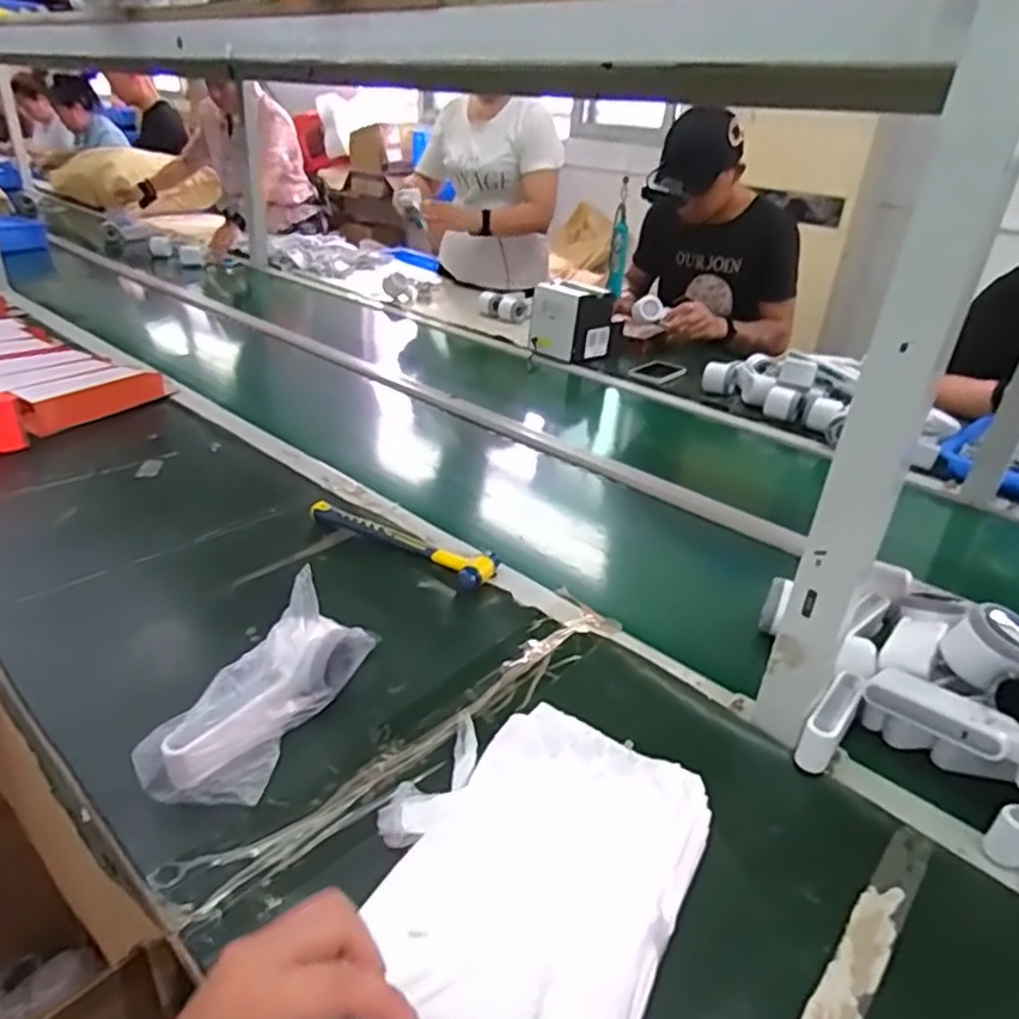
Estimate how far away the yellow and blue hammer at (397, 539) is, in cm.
81.1
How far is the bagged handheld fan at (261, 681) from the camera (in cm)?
55.2
